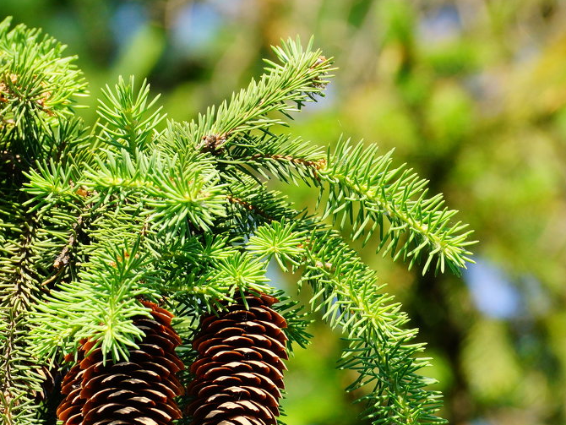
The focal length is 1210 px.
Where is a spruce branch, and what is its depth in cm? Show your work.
Position in the image: (392, 209)
Opposite edges: (327, 160), (465, 264)
Span in pixels = √((465 - 327)² + (264 - 160)²) = 173 px
Physical span ≈ 7.2 cm
Distance from the camera = focal length · physical span / span in pixels = 1210 · 7.2 / 173 = 50.4 cm
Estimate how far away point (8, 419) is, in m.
0.50
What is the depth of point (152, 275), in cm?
48.2
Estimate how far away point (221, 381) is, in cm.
49.1
